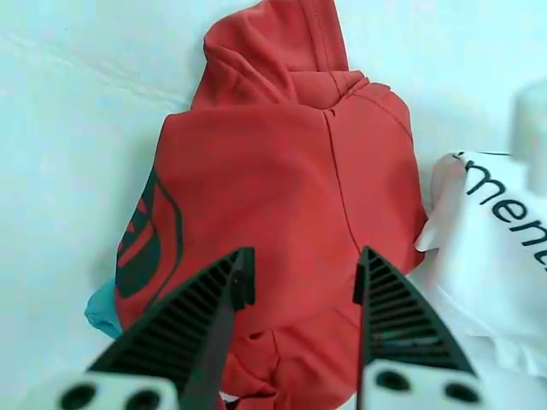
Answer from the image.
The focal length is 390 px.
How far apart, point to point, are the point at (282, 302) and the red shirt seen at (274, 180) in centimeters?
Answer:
About 5.4 cm, straight-line.
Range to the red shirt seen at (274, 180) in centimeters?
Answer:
Roughly 17.6 cm.
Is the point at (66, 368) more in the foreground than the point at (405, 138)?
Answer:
No.
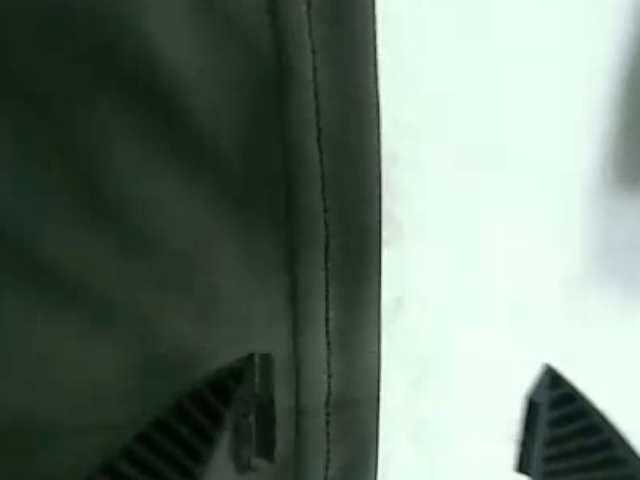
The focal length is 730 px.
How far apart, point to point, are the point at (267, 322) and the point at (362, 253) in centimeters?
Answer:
About 2.6 cm, straight-line.
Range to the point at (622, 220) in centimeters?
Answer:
Roughly 16.1 cm.
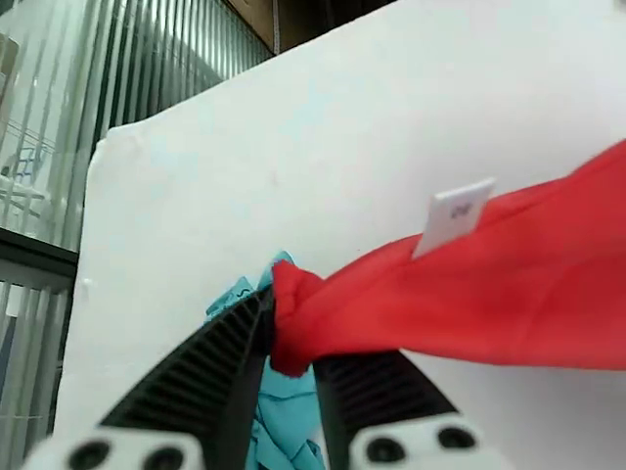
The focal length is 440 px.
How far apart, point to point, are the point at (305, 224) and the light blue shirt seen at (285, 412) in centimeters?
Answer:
About 17.9 cm, straight-line.
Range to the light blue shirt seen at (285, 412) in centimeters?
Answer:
Roughly 33.9 cm.
